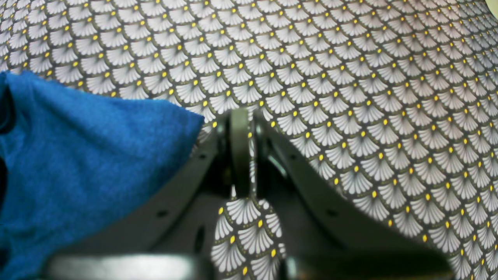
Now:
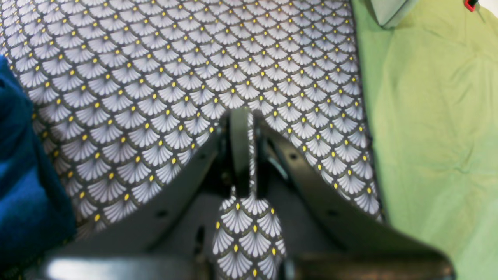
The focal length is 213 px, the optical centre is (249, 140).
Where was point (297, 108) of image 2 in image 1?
[475, 148]
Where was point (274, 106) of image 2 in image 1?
[449, 141]
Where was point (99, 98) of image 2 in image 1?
[264, 96]
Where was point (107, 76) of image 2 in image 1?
[272, 74]
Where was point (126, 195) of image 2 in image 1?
hidden
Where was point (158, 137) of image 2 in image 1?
[319, 150]
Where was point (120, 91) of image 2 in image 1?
[284, 93]
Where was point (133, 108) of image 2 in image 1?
[295, 113]
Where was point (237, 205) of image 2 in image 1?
hidden
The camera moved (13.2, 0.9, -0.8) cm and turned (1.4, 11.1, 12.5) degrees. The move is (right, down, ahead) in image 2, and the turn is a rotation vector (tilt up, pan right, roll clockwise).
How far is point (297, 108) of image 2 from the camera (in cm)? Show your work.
Same point in image 1: (475, 148)
Lens distortion: small
Corrected for the turn = (475, 148) rotated by (-1.4, -11.1, -12.5) degrees = (399, 114)
Parallax in x = 399 - 297 = 102 px
Pixels from centre = 399 - 249 = 150 px
Depth = (focal length · move right - pixels from centre · move ahead) / parallax = (213 · 13.2 - 150 · (-0.8)) / 102 = (2811.6 - (-120)) / 102 = 2931.6 / 102 = 28.7 cm
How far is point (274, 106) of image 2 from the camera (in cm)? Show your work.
Same point in image 1: (449, 141)
Lens distortion: small
Corrected for the turn = (449, 141) rotated by (-1.4, -11.1, -12.5) degrees = (379, 113)
Parallax in x = 379 - 274 = 105 px
Pixels from centre = 379 - 249 = 130 px
Depth = (focal length · move right - pixels from centre · move ahead) / parallax = (213 · 13.2 - 130 · (-0.8)) / 105 = (2811.6 - (-104)) / 105 = 2915.6 / 105 = 27.8 cm
